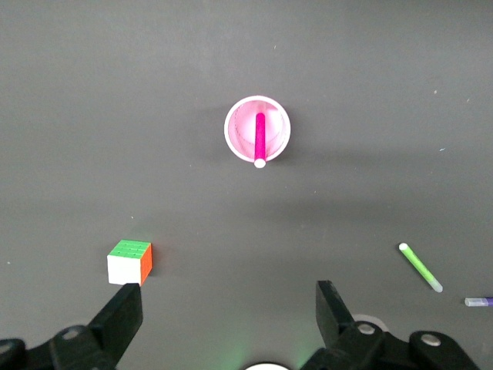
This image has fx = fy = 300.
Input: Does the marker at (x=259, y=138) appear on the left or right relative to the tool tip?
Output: right
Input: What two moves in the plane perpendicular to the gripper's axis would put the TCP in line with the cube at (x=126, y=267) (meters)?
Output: 0.211 m left; 0.113 m down
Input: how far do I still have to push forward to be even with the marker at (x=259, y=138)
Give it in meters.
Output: roughly 0.261 m
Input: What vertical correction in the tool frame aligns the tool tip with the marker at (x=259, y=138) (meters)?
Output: 0.109 m up
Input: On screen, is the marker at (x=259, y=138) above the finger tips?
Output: yes
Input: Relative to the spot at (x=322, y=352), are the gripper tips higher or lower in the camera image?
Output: higher
